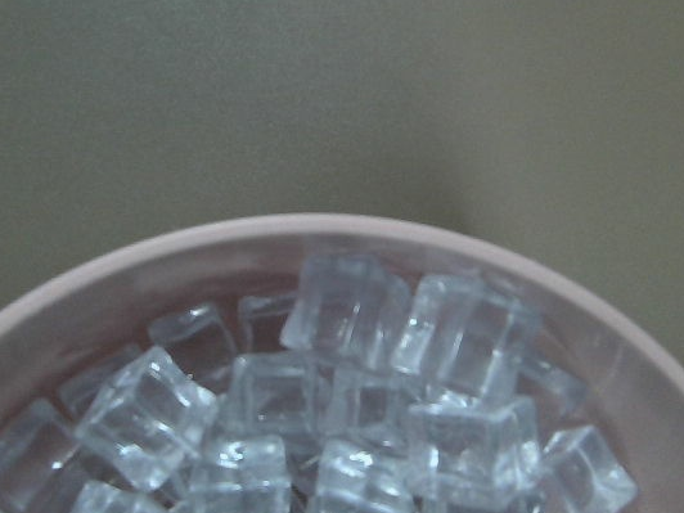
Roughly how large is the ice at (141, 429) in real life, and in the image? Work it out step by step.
Real size ~ 2.9 cm
Edge pixels: (111, 463), (188, 378)
Apparent size = sqrt((188 - 111)**2 + (463 - 378)**2) = 115 px
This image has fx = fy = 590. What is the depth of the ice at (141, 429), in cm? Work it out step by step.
Distance = focal length * real size / apparent size = 590 * 2.9 / 115 = 14.9 cm
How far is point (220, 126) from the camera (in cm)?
20.9
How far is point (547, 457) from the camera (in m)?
0.158
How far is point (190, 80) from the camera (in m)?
0.208
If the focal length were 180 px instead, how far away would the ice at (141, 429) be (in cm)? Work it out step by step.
Distance = focal length * real size / apparent size = 180 * 2.9 / 115 = 4.5 cm
